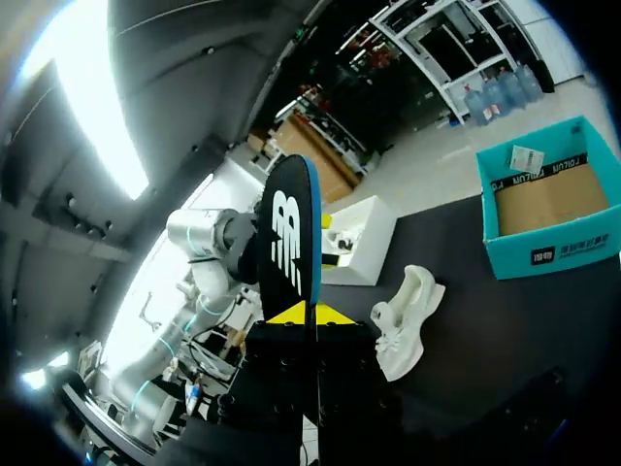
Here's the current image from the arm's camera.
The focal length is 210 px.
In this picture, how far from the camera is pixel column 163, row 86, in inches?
68.3 in
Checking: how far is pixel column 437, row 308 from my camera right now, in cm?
41.3 cm
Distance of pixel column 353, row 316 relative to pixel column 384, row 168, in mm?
2974 mm
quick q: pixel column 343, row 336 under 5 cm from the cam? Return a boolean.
False
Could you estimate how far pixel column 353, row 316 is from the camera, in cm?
64.1 cm
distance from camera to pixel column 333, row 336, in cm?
7.7 cm
